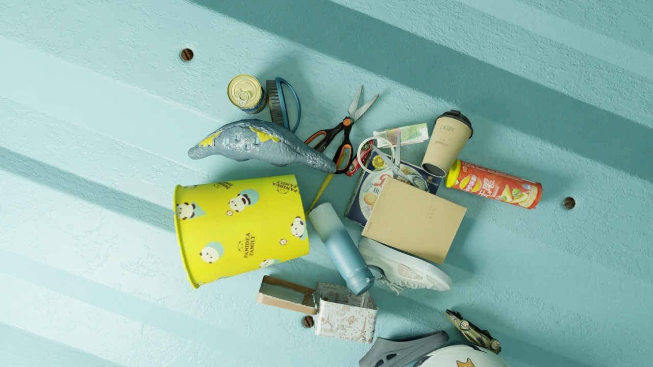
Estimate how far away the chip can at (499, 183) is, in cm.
111.5
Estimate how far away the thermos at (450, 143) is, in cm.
108.4
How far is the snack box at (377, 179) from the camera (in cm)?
112.0
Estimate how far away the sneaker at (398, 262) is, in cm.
110.0
